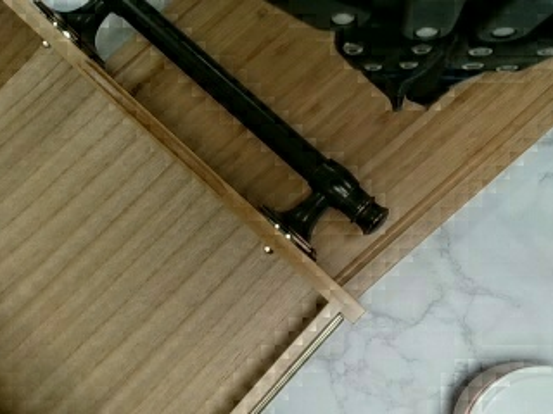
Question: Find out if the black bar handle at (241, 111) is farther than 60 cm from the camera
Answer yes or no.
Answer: no

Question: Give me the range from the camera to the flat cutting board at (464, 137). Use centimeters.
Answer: 42.4

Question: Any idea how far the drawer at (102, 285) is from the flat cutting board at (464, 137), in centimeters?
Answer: 31.9

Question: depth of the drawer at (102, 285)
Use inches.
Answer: 17.7

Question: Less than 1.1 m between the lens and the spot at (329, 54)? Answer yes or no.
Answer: yes

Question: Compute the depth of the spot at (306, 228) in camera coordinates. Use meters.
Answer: 0.356

